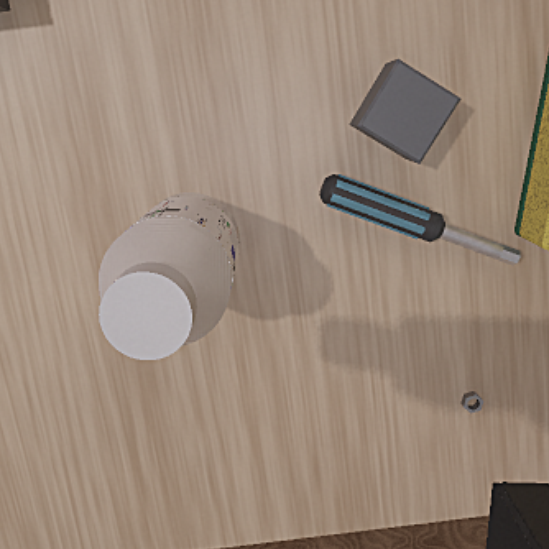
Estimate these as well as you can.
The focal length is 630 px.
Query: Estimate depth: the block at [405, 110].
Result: 10.6in
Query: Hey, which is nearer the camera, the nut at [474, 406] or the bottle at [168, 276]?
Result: The bottle
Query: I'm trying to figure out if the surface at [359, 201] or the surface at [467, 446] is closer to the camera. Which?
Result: The surface at [359, 201]
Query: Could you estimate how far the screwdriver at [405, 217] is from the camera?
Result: 11.7in
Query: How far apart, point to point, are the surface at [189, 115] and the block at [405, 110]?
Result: 4.0in
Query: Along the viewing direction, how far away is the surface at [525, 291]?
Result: 12.8in
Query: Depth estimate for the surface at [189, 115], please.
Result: 11.8in
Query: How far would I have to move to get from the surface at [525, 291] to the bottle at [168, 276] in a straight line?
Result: 8.1in
